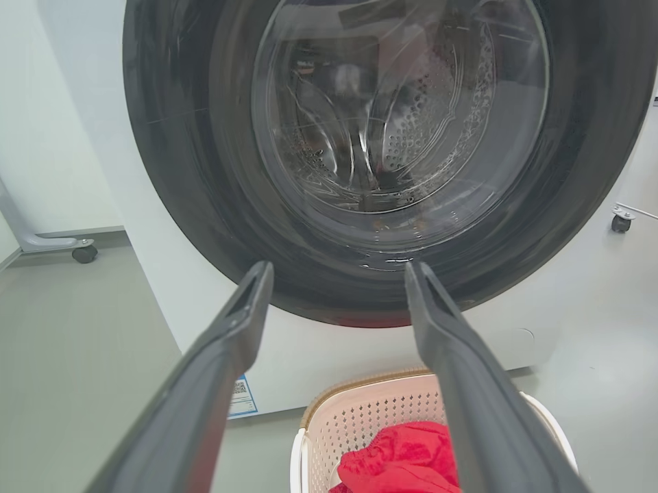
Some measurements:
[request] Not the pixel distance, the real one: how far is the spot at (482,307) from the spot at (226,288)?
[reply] Looks like 370 mm.
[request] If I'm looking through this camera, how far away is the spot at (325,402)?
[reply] About 445 mm.
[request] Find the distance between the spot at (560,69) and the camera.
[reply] It's about 328 mm away.
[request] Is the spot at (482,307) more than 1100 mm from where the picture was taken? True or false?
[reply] False
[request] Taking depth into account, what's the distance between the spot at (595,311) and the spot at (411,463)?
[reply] Roughly 679 mm.
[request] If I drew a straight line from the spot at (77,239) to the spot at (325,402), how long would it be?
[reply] Estimated: 1156 mm.
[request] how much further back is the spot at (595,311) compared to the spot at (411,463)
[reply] Roughly 374 mm farther from the camera.
